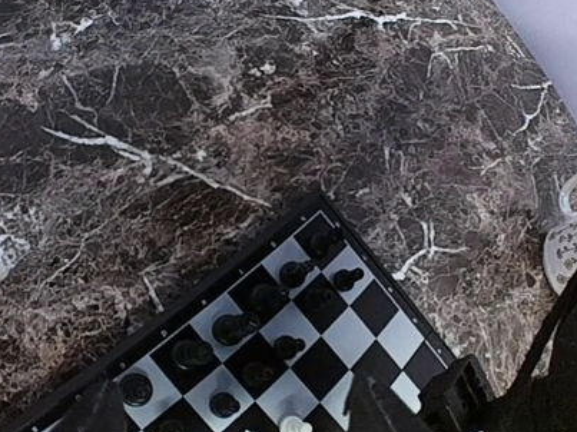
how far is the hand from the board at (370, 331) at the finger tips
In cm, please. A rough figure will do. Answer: Distance is 26 centimetres.
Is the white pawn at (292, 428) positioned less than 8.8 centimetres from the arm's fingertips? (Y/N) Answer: N
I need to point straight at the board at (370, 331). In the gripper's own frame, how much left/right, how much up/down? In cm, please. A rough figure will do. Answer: It's 10 centimetres right and 16 centimetres down in the gripper's frame.
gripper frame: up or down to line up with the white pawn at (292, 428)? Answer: Move the gripper down.
